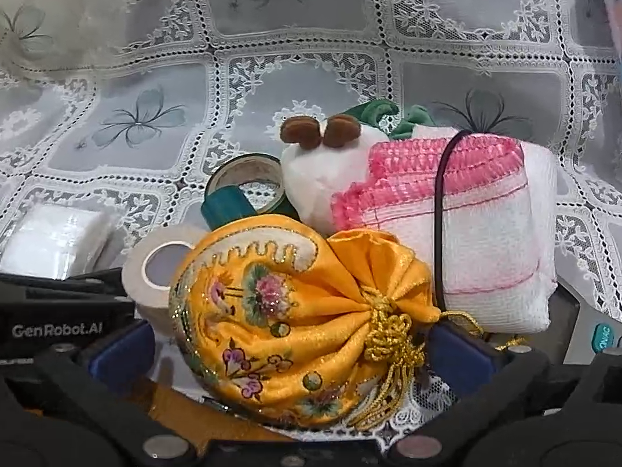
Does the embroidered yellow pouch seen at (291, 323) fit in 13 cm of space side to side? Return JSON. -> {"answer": true}
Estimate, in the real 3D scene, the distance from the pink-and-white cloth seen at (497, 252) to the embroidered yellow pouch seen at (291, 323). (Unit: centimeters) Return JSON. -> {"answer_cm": 7.1}
